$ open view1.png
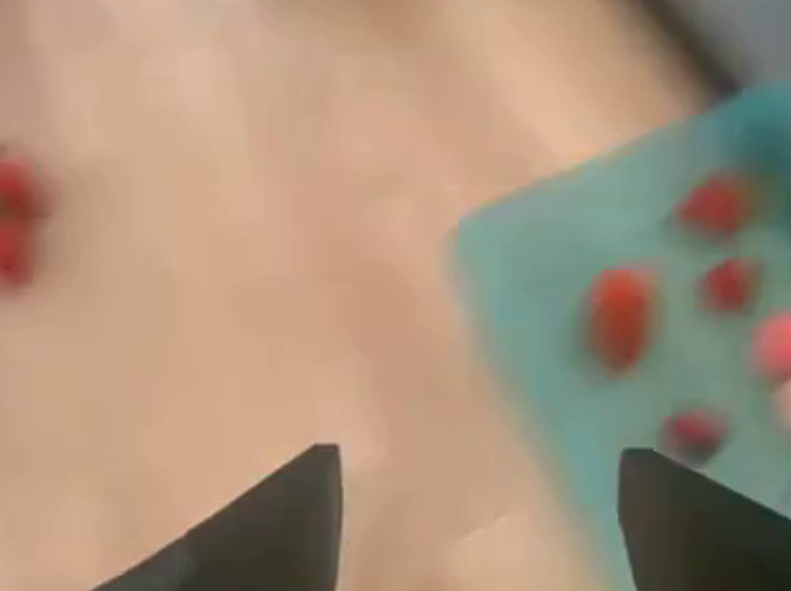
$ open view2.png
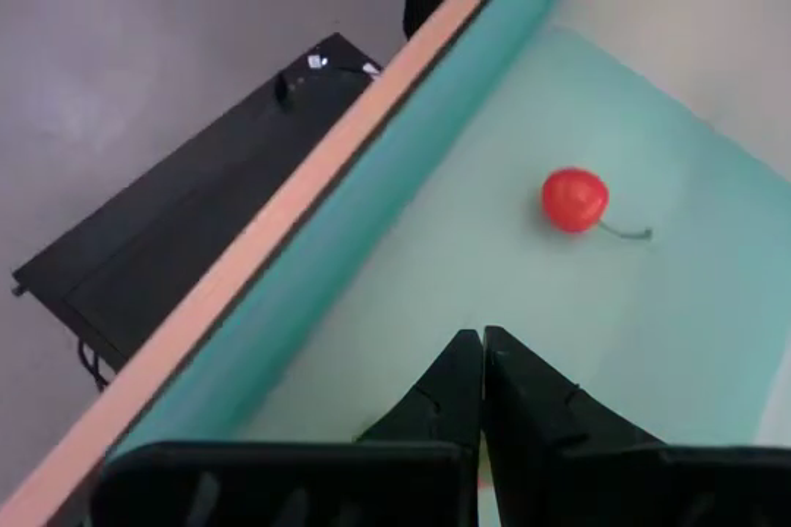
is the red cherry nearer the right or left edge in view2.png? right
